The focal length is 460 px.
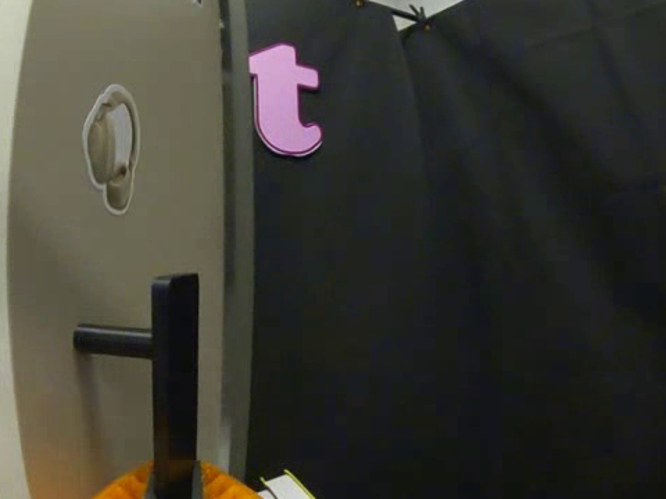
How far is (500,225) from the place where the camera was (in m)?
0.407

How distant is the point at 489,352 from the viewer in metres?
0.402

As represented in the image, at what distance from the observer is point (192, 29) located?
0.396 ft

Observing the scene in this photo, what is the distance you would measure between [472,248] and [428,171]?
0.106 m

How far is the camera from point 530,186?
0.379 meters

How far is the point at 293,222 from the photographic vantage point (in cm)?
38.6

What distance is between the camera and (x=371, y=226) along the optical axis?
42.7cm

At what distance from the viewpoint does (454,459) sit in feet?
1.326

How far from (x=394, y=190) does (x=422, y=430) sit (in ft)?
0.923

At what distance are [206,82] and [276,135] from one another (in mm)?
251

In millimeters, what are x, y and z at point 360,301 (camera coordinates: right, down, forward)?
(27, 54, 418)

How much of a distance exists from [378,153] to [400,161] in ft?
0.092

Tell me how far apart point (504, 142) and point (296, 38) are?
0.230 meters

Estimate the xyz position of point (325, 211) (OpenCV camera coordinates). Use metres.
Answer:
(-0.006, -0.039, 0.403)

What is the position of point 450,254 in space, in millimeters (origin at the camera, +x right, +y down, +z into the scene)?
(123, 5, 450)

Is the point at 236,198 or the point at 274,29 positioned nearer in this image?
the point at 236,198

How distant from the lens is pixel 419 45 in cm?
48.5

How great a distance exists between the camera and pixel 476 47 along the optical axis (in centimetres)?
41.9

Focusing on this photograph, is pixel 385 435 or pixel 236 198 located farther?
pixel 385 435

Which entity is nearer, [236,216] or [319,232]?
[236,216]

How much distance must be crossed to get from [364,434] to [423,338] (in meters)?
0.124
